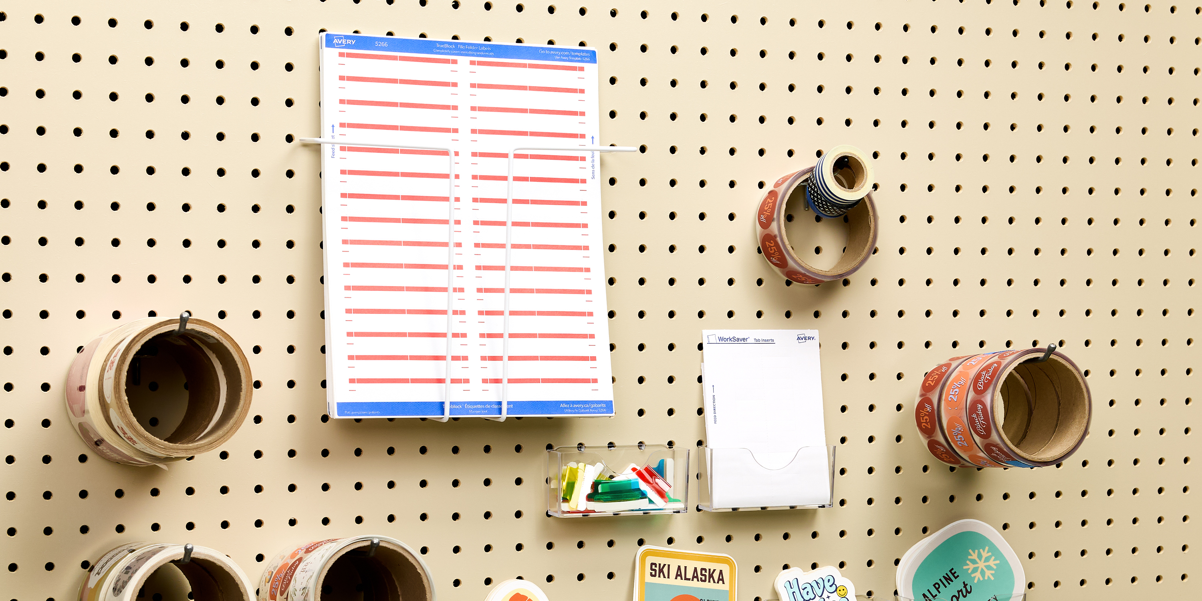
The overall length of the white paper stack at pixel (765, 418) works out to 13.6 cm.
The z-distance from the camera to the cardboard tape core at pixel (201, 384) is 73.5 cm.
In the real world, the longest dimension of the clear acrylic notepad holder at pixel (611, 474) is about 10.4 cm.
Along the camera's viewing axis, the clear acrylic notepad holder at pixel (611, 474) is 82.8 cm out.
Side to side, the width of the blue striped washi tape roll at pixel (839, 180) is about 4.2 cm.
